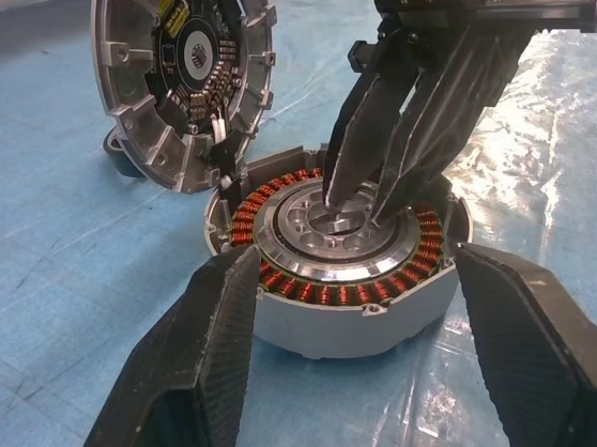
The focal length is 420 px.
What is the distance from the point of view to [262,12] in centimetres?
16.1

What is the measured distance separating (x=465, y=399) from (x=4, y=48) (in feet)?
1.543

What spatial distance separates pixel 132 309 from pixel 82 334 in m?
0.018

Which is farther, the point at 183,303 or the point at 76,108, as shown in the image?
the point at 76,108

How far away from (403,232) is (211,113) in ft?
0.268

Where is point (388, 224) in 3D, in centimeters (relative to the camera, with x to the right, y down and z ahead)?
(3.2, 0.0, 14.7)

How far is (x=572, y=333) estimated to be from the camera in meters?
0.064

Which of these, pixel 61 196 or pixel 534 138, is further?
pixel 534 138

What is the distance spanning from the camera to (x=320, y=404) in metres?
0.129

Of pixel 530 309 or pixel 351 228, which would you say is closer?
pixel 530 309

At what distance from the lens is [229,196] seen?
0.536ft

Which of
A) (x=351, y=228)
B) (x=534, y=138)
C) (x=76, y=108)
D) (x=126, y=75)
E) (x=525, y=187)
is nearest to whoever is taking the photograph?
(x=126, y=75)

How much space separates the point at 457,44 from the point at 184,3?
0.289 ft

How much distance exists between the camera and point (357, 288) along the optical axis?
0.427 feet

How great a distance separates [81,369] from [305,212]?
0.092m

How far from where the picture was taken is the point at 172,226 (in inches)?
7.66

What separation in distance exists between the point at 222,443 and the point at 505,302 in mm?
57

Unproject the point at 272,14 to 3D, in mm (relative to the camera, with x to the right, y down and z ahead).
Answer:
(-10, -83, 164)

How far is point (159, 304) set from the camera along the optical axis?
16.0 centimetres

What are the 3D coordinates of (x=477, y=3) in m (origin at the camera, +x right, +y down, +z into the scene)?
(0.056, -0.069, 0.128)

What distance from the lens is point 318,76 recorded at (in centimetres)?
32.4

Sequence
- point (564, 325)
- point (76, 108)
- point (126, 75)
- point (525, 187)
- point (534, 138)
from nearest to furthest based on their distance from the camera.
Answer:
point (564, 325), point (126, 75), point (525, 187), point (534, 138), point (76, 108)

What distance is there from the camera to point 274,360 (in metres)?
0.141
